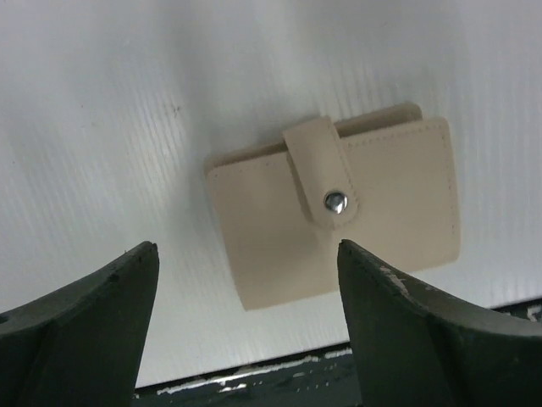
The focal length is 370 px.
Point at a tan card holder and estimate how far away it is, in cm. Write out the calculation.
Pixel: (354, 182)
Opposite edges: (221, 229), (454, 173)
Size in pixels = sqrt((454 - 221)**2 + (229 - 173)**2) = 240 px
Actual size ~ 10.4 cm
Distance = focal length * actual size / size in pixels = 370 * 10.4 / 240 = 16.0 cm
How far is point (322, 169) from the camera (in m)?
0.154
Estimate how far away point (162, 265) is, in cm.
18.9
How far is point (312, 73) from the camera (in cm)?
16.2
